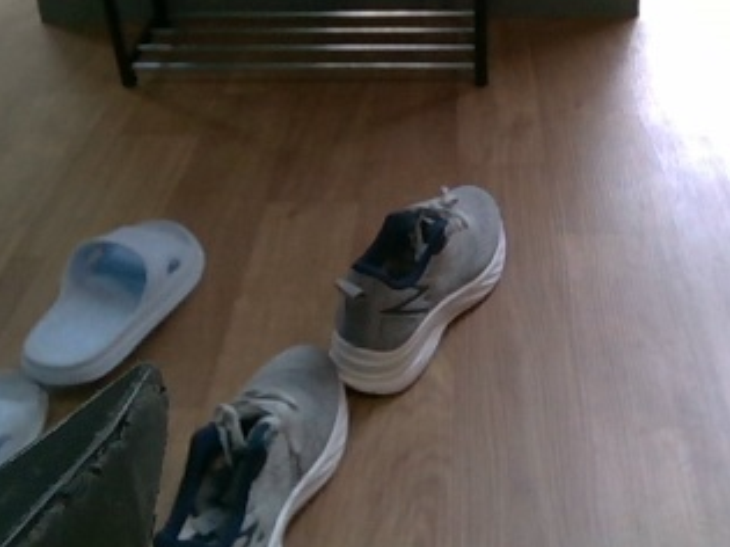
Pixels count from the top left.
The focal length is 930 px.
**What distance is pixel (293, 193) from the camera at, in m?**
~1.061 meters

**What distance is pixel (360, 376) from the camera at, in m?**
~0.798 meters

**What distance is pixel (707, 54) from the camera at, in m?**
~1.299 meters

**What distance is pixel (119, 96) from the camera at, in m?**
~1.281 meters

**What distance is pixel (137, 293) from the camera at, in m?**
~0.880 meters

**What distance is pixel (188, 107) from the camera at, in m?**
~1.246 meters

